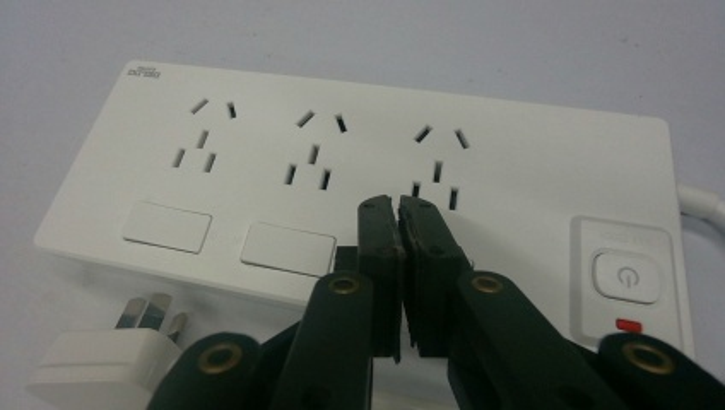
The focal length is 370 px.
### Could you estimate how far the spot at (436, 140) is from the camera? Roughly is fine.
around 0.13 meters

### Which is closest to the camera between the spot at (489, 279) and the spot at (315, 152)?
the spot at (489, 279)

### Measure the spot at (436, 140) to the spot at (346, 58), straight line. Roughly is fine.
around 0.08 meters

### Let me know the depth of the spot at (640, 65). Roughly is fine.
around 0.17 meters

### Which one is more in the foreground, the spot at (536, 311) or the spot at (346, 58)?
the spot at (536, 311)

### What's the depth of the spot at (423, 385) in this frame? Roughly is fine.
around 0.12 meters

